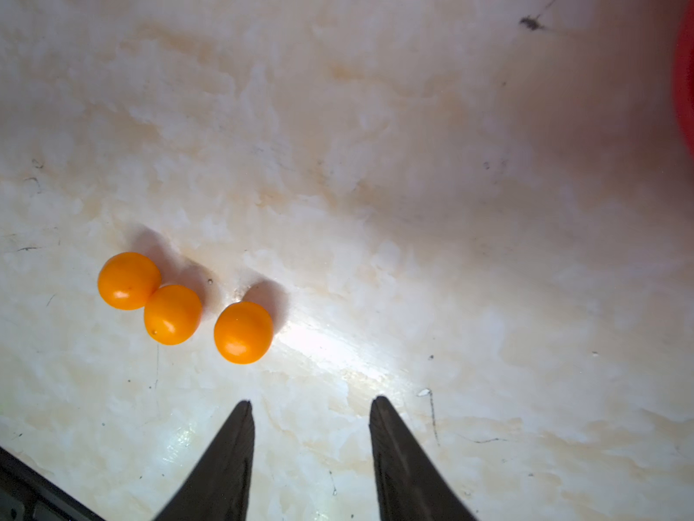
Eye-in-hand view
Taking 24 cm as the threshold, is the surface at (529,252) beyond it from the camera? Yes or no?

No.

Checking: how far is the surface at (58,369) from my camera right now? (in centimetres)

Around 20.5 cm.

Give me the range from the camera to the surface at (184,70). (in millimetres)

About 153 mm.

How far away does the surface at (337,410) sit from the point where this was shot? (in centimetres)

Around 18.7 cm.

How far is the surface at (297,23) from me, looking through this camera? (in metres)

It's roughly 0.144 m from the lens.

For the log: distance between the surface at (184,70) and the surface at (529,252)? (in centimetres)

They're about 20.8 cm apart.

